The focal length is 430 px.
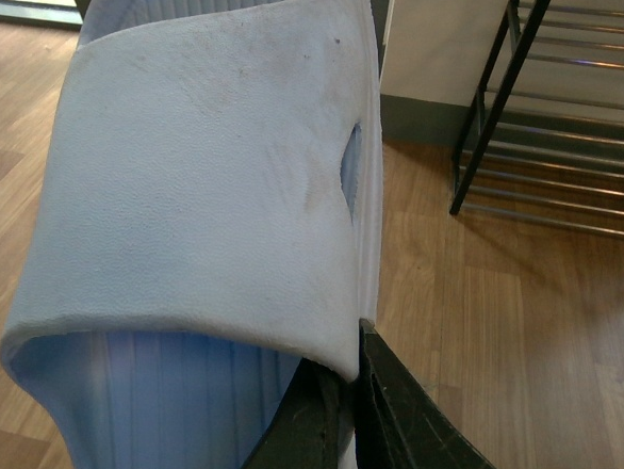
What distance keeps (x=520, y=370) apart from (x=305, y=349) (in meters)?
0.688

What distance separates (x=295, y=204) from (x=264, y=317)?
0.022 m

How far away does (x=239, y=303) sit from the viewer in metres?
0.066

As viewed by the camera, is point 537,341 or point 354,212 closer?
point 354,212

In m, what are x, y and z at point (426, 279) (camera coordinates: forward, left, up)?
(0.751, -0.201, -0.080)

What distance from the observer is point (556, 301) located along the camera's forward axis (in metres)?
0.722

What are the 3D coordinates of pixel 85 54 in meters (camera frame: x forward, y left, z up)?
(0.099, 0.053, 0.042)

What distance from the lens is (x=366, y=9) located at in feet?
0.391

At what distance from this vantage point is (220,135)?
0.262ft

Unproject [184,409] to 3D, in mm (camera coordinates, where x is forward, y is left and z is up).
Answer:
(114, 35, -48)

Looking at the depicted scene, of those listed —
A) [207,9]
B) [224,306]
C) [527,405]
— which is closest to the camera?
[224,306]

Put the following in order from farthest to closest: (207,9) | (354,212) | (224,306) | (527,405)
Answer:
(527,405) > (207,9) > (354,212) > (224,306)

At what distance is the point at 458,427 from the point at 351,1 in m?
0.625

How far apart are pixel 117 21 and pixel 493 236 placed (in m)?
0.796

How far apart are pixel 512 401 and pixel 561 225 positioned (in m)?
0.377

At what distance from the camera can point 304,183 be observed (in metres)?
0.081

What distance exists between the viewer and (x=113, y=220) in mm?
72

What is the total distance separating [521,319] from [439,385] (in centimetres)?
18.7

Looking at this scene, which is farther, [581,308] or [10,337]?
[581,308]

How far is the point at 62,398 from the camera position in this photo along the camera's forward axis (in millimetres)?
106

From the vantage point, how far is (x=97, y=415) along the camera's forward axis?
111 mm

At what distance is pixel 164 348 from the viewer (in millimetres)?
119
